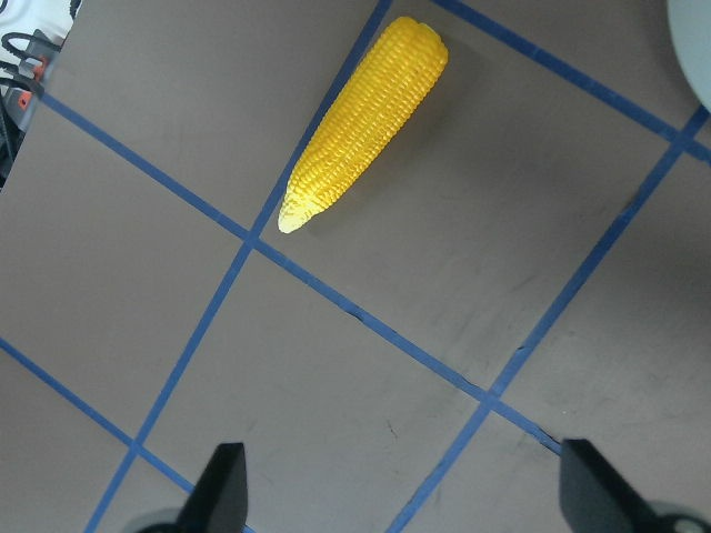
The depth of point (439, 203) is 40.6cm.
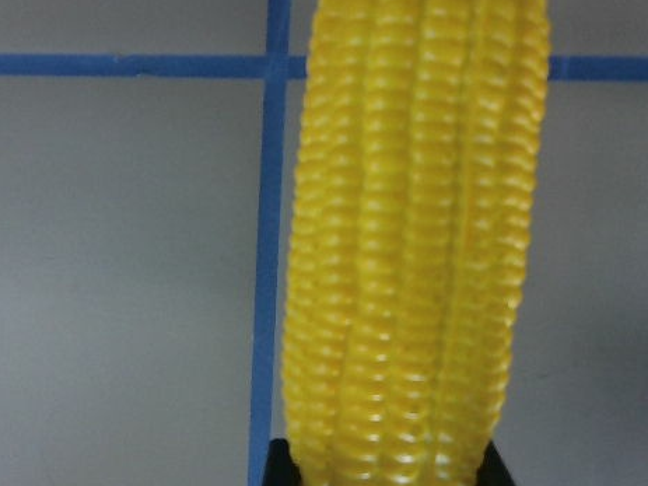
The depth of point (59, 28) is 28.4cm.
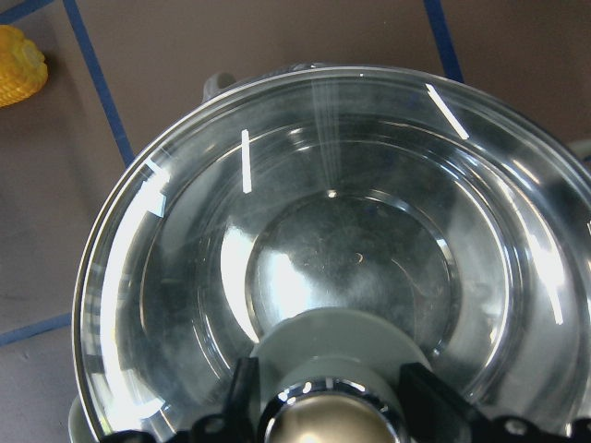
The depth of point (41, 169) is 34.0cm.
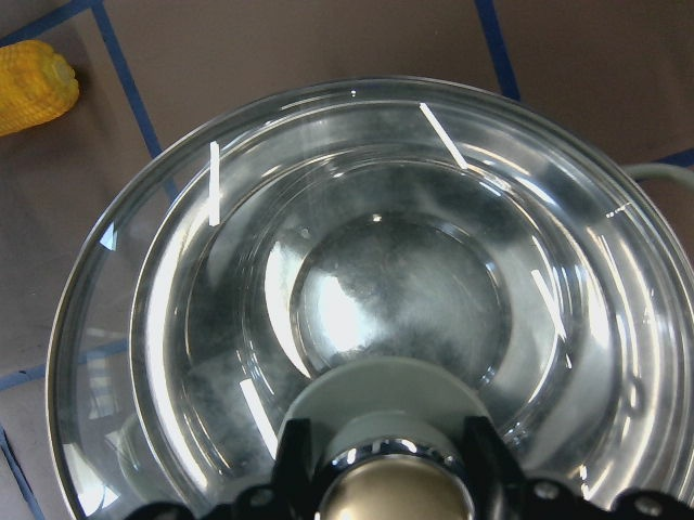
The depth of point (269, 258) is 27.7cm.
